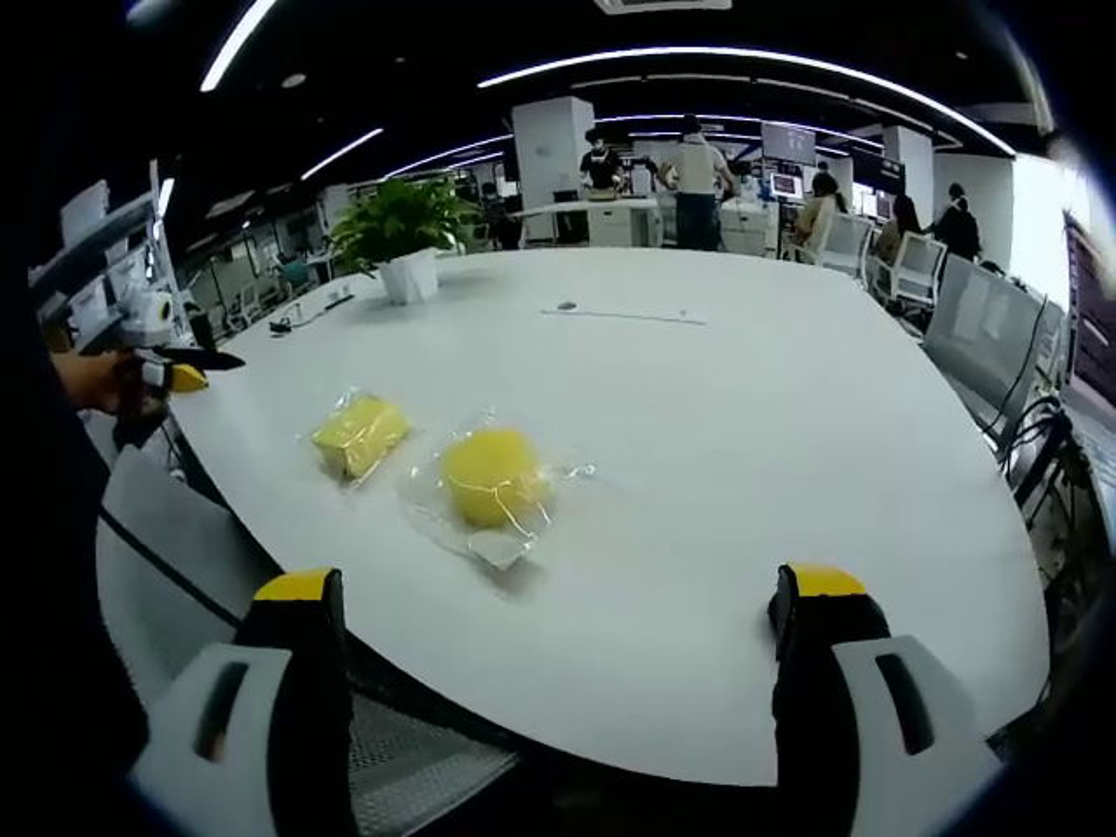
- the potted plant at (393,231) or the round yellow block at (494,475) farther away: The potted plant
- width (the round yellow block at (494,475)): 0.072 m
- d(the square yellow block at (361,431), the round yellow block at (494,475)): 0.172 m
